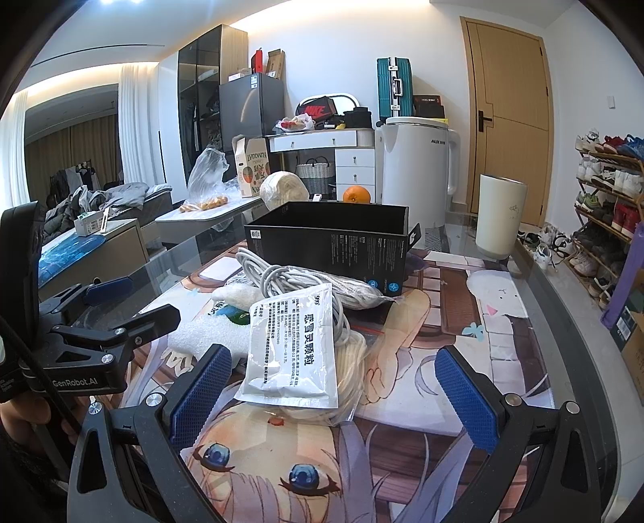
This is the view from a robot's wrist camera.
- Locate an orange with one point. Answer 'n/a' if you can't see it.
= (356,195)
